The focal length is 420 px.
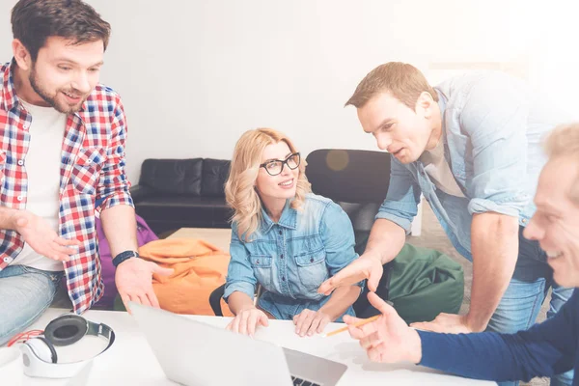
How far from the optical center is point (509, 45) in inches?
146

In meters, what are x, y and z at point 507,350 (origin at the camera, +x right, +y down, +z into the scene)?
(0.44, 0.32, 0.86)

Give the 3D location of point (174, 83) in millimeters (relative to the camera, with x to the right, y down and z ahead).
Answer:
(-1098, -1043, 4043)

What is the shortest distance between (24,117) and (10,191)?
0.22 metres

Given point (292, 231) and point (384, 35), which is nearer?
point (292, 231)

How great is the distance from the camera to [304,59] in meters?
3.82

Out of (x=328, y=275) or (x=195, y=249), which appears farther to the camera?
(x=195, y=249)

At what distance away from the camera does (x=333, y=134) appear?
385 centimetres

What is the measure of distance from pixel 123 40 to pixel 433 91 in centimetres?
365

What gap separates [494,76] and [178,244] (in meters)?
1.58

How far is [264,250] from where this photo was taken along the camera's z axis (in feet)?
4.80

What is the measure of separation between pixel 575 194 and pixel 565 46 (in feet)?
10.7

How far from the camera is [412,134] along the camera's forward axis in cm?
117

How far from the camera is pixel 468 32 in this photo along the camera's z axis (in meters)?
3.70

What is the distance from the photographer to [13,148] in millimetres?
1221

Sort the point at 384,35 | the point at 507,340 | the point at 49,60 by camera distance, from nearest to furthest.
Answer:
1. the point at 507,340
2. the point at 49,60
3. the point at 384,35

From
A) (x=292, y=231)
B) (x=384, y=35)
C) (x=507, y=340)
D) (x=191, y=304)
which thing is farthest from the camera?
(x=384, y=35)

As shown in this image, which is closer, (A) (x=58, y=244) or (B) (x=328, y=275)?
(A) (x=58, y=244)

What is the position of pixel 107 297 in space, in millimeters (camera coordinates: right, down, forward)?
(-862, 496, 2012)

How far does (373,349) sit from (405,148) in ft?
1.92

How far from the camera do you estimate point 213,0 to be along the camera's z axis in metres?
3.93

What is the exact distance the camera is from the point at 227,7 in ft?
12.9

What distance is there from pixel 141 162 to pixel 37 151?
3.11 meters
